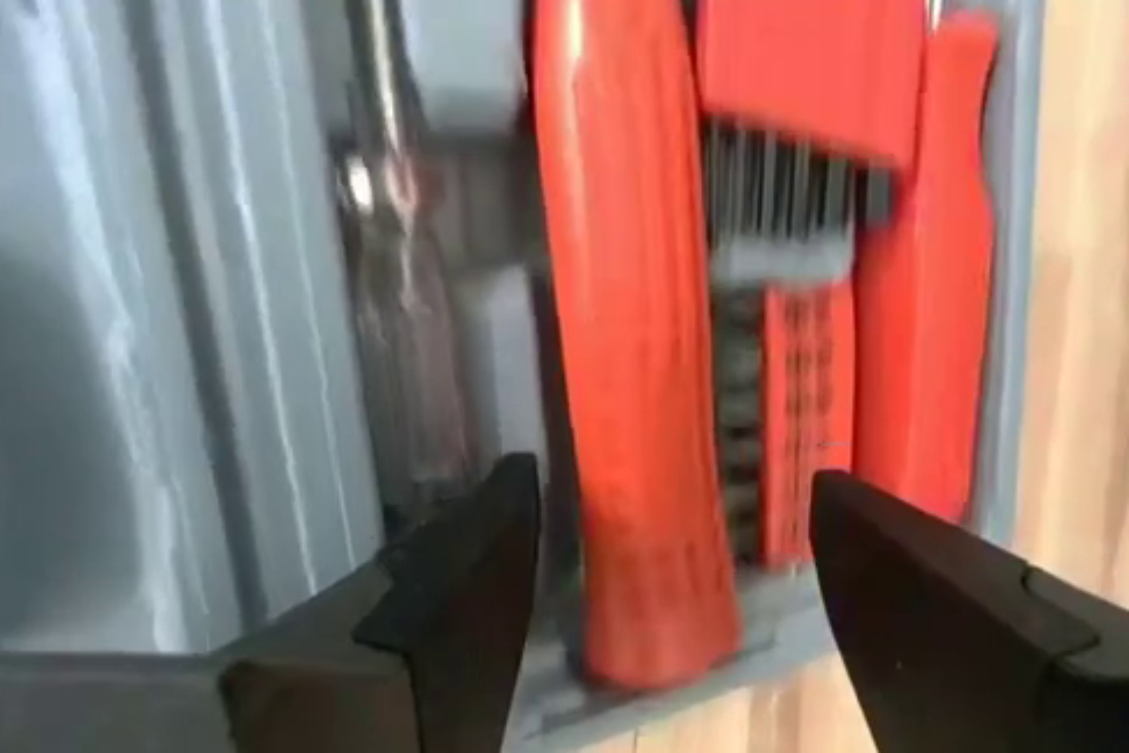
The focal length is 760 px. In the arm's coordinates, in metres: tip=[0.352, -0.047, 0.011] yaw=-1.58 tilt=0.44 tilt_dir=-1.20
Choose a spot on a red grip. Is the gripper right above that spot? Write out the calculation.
Red grip: at (616, 363)
Where the gripper would land: (672, 500)
Gap right in the image ~ -0.008 m
Gap up in the image ~ 0.021 m
Image right, in the arm's axes = (cos(yaw), sin(yaw)) = (cos(-1.58), sin(-1.58)) = (-0.009, -1.000)
Image up, in the arm's axes = (-sin(yaw), cos(yaw)) = (1.000, -0.009)
Move = gap right * image right + gap up * image up = -0.008 * (-0.009, -1.000) + 0.021 * (1.000, -0.009) = (0.021, 0.008) m
Goal = tip + move = (0.352, -0.047) + (0.021, 0.008) = (0.373, -0.039) m
Length of the move = sqrt(0.021**2 + 0.008**2) = 0.022 m
Lined up (within 0.02 m)? 0.022 >= 0.02, so no
